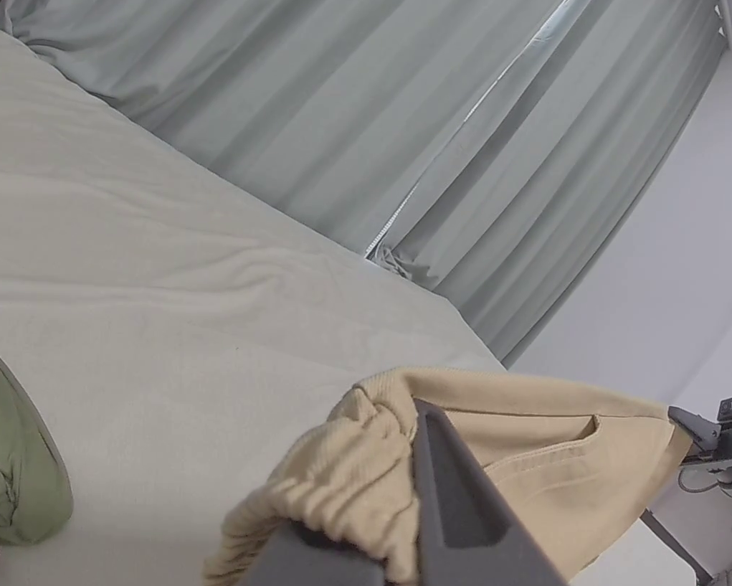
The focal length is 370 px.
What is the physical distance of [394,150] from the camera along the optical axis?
3.974 feet

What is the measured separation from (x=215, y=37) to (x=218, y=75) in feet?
0.384

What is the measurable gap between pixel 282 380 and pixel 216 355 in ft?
0.331

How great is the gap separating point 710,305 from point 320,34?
2.349 meters

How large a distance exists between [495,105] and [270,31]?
0.848m

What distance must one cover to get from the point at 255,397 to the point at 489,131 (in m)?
1.243

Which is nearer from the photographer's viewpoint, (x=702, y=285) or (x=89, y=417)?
(x=89, y=417)

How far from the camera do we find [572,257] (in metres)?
1.905

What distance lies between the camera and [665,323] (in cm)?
175.0

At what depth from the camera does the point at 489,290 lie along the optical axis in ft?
5.990

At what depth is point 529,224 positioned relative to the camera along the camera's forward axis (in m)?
1.673

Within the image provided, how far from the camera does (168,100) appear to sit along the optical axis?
87.7 cm

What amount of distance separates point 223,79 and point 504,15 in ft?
3.218

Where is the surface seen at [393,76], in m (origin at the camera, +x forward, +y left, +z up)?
(1.040, -0.080, 0.677)

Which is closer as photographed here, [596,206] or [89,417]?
[89,417]

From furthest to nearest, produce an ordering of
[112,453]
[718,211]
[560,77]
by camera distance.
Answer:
1. [718,211]
2. [560,77]
3. [112,453]

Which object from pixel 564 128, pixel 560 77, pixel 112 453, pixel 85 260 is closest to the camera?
pixel 112 453

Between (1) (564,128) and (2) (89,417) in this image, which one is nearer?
(2) (89,417)

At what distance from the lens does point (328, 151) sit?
1.141 metres

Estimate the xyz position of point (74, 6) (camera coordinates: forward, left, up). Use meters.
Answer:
(0.617, 0.765, 0.669)

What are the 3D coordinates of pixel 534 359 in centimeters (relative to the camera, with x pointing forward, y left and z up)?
(216.6, -101.3, -43.5)

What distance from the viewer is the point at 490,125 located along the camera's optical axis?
49.35 inches

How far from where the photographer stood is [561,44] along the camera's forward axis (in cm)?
114.8
